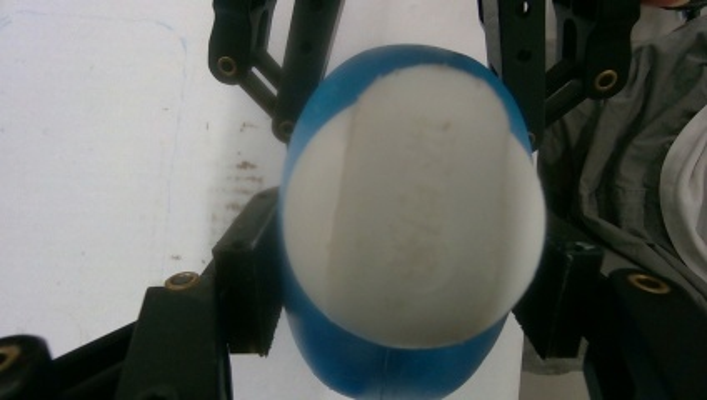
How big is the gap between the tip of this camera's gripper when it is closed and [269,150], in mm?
210

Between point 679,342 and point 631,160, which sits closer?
point 679,342

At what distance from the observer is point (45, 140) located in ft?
1.002

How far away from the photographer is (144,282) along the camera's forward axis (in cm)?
29.7

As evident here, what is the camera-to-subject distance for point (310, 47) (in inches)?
3.62

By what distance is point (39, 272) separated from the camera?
300 millimetres

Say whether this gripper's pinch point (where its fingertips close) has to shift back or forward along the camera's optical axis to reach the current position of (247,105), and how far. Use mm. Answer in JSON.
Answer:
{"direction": "forward", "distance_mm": 190}

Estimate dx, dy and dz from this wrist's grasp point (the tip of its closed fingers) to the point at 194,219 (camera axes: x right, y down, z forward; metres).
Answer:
(-0.142, 0.008, 0.186)

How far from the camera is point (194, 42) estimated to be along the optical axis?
12.10 inches

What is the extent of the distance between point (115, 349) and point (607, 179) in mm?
488

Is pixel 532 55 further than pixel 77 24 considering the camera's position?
No

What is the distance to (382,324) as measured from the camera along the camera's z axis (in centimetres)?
6.5

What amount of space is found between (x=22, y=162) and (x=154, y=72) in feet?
0.443

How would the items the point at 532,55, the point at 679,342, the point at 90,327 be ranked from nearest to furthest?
the point at 679,342
the point at 532,55
the point at 90,327

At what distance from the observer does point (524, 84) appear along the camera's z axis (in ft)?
0.295

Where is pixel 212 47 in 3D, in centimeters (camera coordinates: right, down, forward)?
(-3.7, -4.0, 9.4)

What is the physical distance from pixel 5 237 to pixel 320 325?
14.28 inches

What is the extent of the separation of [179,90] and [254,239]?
281 mm

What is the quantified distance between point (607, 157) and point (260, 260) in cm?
46.5

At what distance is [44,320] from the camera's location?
0.297 m

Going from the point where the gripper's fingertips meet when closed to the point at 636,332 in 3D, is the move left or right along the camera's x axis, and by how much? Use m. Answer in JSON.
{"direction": "right", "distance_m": 0.036}

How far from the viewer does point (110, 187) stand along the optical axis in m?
0.302

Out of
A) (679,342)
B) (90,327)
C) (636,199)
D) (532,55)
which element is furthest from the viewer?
(636,199)

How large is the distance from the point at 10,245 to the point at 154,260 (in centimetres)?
12.3

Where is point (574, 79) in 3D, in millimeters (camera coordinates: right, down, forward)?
(56, -31, 92)

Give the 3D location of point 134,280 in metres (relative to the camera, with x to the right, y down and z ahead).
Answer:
(-0.182, 0.067, 0.298)

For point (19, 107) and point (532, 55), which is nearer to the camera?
point (532, 55)
